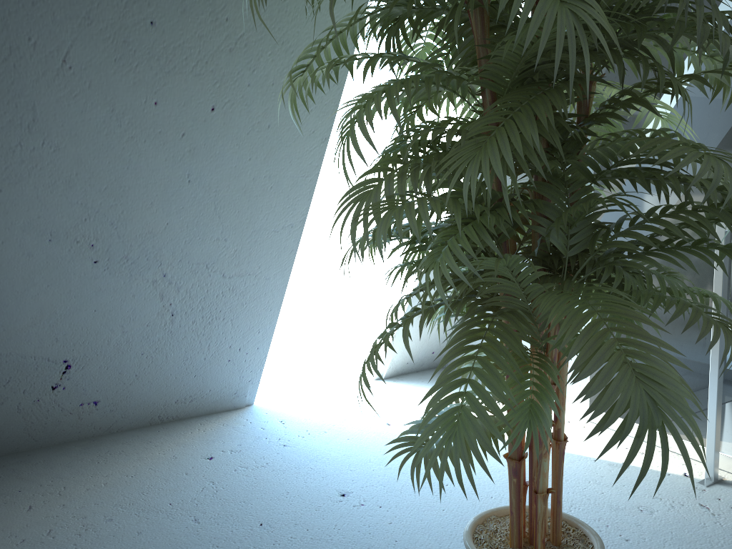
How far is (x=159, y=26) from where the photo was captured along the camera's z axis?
1.61 m

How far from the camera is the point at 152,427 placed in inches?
107

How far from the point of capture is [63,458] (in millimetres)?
2427

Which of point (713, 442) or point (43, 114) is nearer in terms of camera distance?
point (43, 114)

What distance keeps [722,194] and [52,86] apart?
5.01 feet

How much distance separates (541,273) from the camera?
107 centimetres

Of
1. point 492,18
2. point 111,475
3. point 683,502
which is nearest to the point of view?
point 492,18

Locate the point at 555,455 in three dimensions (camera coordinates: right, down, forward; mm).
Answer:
(383, 367, 1285)

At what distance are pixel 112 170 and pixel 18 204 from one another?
0.88 ft

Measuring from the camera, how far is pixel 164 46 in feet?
5.42

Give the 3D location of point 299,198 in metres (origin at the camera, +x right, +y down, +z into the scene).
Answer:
(-0.23, -0.27, 2.22)

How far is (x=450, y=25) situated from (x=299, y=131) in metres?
0.89

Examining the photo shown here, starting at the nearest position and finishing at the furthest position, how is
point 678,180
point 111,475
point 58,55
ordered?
point 678,180, point 58,55, point 111,475

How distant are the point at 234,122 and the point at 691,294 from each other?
1.34m

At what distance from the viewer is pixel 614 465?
225 cm

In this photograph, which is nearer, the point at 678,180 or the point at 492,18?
the point at 678,180

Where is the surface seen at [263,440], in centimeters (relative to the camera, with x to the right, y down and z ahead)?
(-41, 67, 255)

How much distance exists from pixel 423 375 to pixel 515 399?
2.33 metres

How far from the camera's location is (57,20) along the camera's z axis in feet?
4.93

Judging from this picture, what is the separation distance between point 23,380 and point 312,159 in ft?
4.24

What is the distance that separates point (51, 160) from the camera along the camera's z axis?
1.73 meters

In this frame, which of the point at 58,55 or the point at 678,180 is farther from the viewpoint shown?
the point at 58,55

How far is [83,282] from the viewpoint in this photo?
6.77 ft
